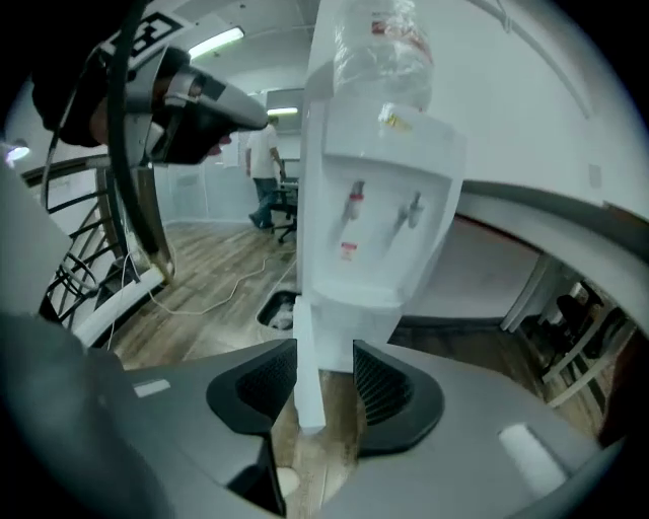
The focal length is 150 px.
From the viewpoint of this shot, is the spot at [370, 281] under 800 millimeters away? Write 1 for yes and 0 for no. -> 1
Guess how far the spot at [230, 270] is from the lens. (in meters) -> 1.163 meters
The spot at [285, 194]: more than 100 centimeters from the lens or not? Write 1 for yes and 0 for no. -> 1
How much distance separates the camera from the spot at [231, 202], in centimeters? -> 232.6 centimeters
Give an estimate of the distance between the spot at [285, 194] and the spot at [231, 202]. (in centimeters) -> 139.1 centimeters
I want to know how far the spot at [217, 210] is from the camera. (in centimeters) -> 239.3 centimeters
